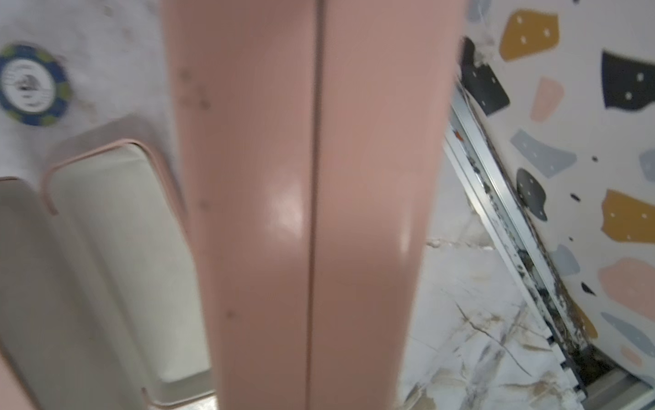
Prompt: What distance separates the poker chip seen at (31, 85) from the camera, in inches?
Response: 6.5 inches

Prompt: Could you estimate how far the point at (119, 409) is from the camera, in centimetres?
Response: 16.7 centimetres

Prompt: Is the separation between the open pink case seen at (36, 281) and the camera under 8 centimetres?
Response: nope

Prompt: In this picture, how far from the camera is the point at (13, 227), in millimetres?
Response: 142 millimetres

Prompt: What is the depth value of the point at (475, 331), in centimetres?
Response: 24.2 centimetres

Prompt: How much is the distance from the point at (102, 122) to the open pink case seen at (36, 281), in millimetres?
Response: 89 millimetres

